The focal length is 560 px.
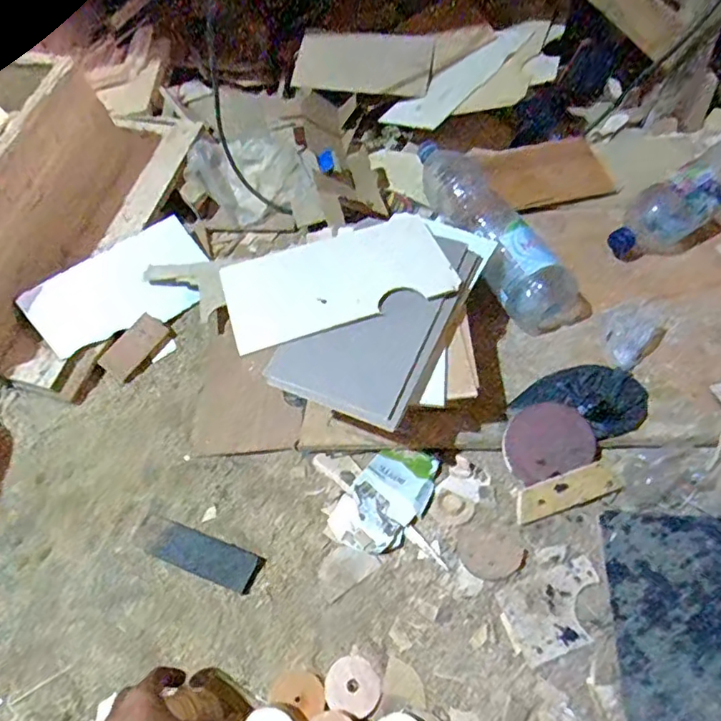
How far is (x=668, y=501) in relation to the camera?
0.603 m

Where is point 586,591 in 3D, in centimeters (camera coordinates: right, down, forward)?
(22.3, 22.8, 54.9)

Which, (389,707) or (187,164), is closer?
(389,707)

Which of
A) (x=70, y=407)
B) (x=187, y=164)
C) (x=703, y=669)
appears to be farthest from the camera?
(x=187, y=164)

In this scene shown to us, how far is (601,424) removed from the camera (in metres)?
0.628

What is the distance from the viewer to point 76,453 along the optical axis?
69.7 centimetres

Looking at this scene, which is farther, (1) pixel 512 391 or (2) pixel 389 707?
(1) pixel 512 391

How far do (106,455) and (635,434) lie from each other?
629mm

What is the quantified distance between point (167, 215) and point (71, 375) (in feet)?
0.889

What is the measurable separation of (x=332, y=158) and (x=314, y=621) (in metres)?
0.617

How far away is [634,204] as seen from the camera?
810mm

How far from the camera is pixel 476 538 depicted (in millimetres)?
583

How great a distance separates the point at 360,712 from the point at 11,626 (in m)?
0.381

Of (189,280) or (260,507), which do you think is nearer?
(260,507)

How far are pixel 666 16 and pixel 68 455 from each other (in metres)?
0.953

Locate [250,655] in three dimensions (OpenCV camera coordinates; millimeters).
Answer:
(-108, 290, 547)

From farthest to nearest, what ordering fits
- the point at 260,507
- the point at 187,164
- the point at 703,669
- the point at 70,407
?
the point at 187,164 → the point at 70,407 → the point at 260,507 → the point at 703,669

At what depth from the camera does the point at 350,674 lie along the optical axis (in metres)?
0.516

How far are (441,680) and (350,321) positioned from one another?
1.167 feet

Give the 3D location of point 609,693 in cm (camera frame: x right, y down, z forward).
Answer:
(22.4, 30.1, 50.2)

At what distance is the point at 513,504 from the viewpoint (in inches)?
23.74

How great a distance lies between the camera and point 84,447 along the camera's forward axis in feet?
2.296

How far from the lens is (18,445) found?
0.712 meters
